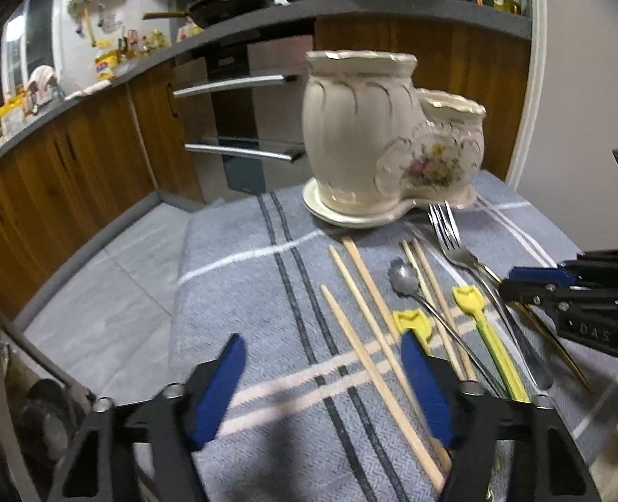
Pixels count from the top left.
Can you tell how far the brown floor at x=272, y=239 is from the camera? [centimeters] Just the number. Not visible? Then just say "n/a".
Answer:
n/a
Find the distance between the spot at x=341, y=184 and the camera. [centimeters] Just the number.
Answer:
20.9
